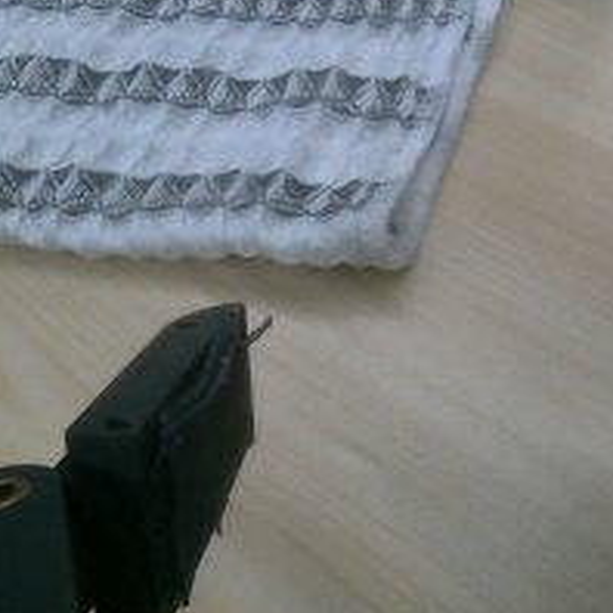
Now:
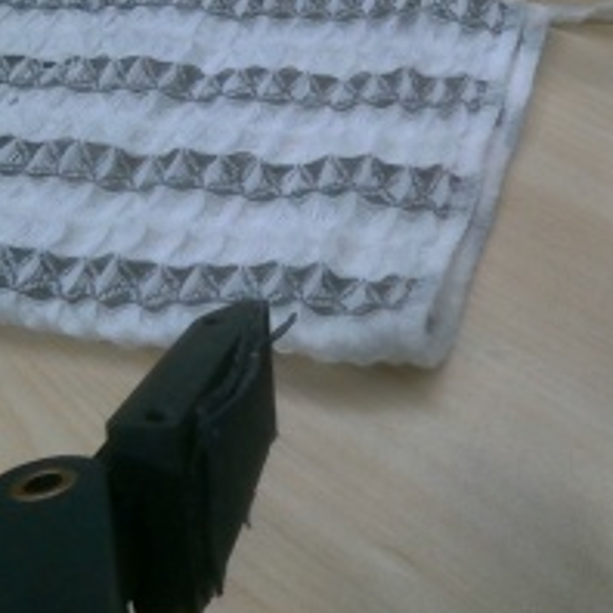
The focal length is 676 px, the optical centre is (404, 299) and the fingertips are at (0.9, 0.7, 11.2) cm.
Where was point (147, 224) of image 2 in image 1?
[109, 136]
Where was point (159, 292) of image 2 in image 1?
[122, 202]
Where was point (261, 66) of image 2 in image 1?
out of view
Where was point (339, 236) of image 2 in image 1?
[303, 144]
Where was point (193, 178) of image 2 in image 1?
[157, 92]
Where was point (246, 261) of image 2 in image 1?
[209, 171]
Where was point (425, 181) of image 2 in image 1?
[391, 92]
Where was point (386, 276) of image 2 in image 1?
[349, 181]
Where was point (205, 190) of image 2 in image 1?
[169, 103]
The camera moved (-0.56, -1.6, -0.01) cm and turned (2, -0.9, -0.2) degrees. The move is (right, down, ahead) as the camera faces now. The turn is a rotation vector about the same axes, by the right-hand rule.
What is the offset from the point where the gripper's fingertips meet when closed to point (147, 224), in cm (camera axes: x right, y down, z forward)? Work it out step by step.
In image 1: (109, 136)
Lens distortion: small
With the camera's turn undone = (109, 136) rotated by (-2, 0.9, 0.2) degrees = (124, 161)
Shift in y = 161 - 224 = -63 px
Pixels from centre = 161 - 299 = -138 px
Depth = (focal length * move down - pixels from centre * move ahead) / shift = (676 * (-1.6) - (-138) * (-0.01)) / (-63) = (-1081.6 - 1.38) / (-63) = -1082.98 / (-63) = 17.2 cm
Right of the camera = (x - centre x) * depth / focal length = (147 - 404) * 17.2 / 676 = -6.5 cm
Down from the camera = (y - centre y) * depth / focal length = (224 - 299) * 17.2 / 676 = -1.9 cm
From the fingertips = (right, down, depth) - fingertips = (-6.5, -1.9, 17.2) - (0.9, 0.7, 11.2) = (-7.4, -2.6, 6.0) cm
Would closing now pinch that exact spot? no
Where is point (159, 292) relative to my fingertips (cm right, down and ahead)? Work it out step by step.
In image 1: (122, 202)
Lens distortion: small
With the camera's turn undone = (122, 202) rotated by (-2, 0.9, 0.2) degrees = (136, 226)
Shift in y = 226 - 292 = -66 px
Pixels from centre = 226 - 299 = -73 px
Depth = (focal length * move down - pixels from centre * move ahead) / shift = (676 * (-1.6) - (-73) * (-0.01)) / (-66) = (-1081.6 - 0.73) / (-66) = -1082.33 / (-66) = 16.4 cm
Right of the camera = (x - centre x) * depth / focal length = (159 - 404) * 16.4 / 676 = -5.9 cm
Down from the camera = (y - centre y) * depth / focal length = (292 - 299) * 16.4 / 676 = -0.2 cm
From the fingertips = (right, down, depth) - fingertips = (-5.9, -0.2, 16.4) - (0.9, 0.7, 11.2) = (-6.8, -0.9, 5.2) cm
Would closing now pinch that exact spot? no
